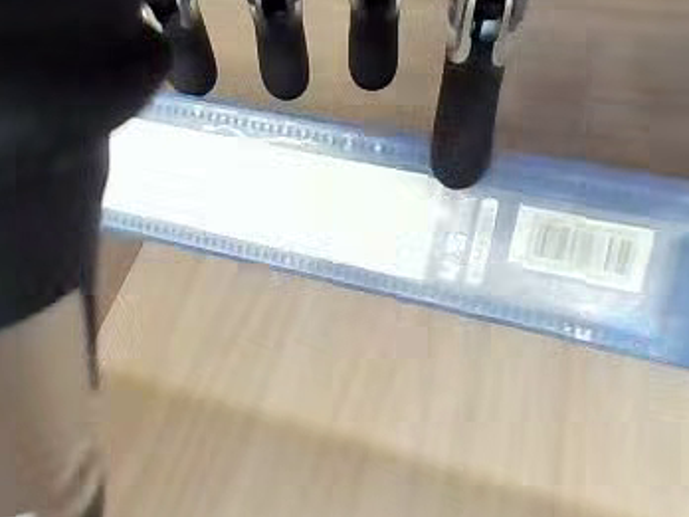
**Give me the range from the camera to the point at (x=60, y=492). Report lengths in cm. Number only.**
8.3

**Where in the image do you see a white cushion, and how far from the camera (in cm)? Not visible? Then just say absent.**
absent

